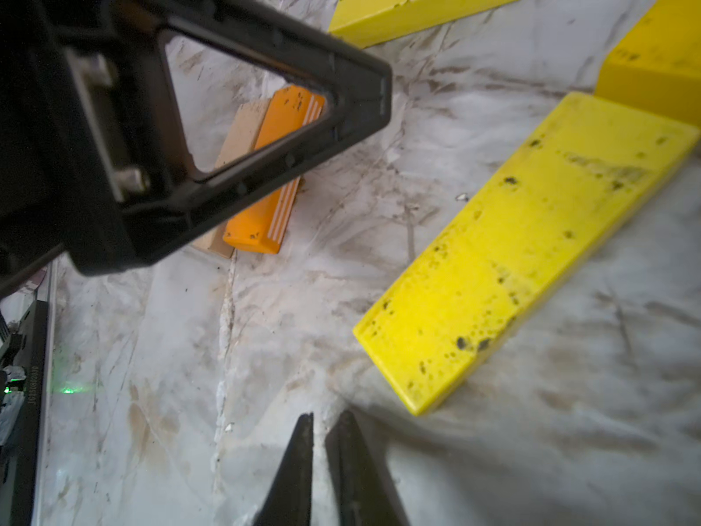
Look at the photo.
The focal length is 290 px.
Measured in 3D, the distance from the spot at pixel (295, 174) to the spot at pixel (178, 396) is 0.127 metres.
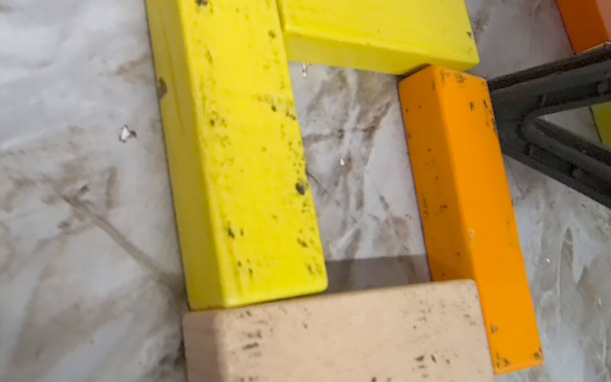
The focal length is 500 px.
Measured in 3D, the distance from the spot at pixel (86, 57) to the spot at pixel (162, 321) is 0.055 metres.
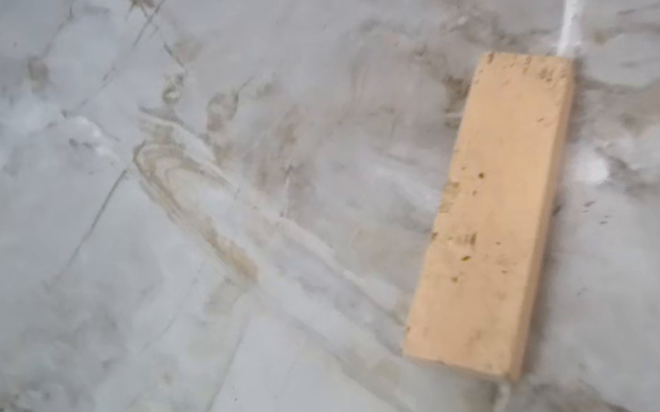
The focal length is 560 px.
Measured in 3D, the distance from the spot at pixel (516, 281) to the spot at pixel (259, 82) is 0.127 metres.
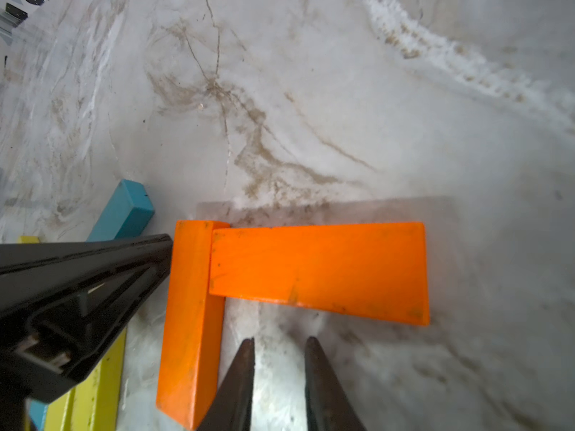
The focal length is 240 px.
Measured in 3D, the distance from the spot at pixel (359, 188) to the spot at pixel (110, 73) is 0.266 metres.
